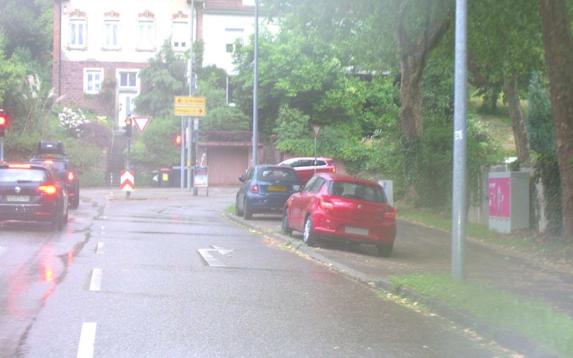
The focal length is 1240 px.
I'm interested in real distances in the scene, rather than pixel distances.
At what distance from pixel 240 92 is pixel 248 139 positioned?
6.93m

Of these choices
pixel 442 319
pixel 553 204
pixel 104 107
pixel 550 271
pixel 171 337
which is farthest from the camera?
pixel 104 107

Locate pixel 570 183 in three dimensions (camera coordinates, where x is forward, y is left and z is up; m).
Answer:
(29.58, -6.77, -0.11)

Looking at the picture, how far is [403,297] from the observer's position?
15132 millimetres

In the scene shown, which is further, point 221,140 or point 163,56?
point 163,56

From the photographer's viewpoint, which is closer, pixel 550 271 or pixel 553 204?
pixel 550 271

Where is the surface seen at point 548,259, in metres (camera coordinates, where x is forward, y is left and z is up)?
(24.66, -5.21, -1.59)

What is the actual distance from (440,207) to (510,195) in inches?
279

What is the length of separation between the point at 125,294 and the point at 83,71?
6438 cm

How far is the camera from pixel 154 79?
74911mm

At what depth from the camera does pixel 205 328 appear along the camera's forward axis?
11568 millimetres

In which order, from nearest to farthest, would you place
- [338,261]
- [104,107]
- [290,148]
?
[338,261], [290,148], [104,107]

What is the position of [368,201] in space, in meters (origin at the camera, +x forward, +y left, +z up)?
(23.96, -1.59, -0.43)

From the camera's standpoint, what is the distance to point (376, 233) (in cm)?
2386

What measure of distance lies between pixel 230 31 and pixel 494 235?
49.7m

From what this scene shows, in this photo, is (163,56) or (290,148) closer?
(290,148)

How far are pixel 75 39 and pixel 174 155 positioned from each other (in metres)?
12.2

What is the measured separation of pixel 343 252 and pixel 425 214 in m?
14.7

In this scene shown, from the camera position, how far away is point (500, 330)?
452 inches

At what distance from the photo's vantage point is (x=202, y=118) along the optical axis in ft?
229

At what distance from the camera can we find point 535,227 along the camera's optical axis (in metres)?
31.5

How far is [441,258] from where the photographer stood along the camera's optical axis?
25027 millimetres

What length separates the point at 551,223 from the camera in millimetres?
31296
